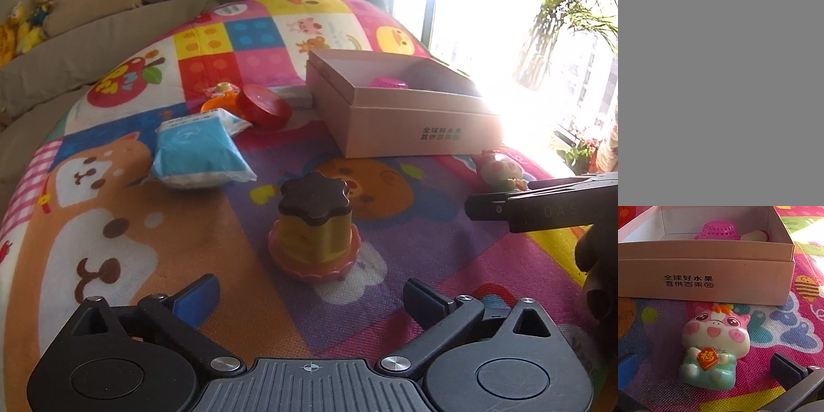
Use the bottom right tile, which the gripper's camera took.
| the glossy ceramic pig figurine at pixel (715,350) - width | 5 centimetres |
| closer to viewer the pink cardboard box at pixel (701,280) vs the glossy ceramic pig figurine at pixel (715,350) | the glossy ceramic pig figurine |
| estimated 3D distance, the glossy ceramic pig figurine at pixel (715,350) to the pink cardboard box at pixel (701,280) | 9 centimetres |
